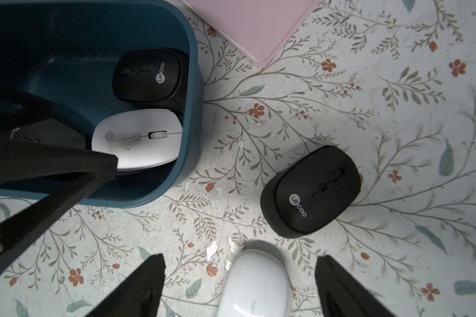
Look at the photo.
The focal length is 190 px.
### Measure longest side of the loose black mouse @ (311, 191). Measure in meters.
About 0.098 metres

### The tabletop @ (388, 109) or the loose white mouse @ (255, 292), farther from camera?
The tabletop

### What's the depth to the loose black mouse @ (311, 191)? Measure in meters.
About 0.167 metres

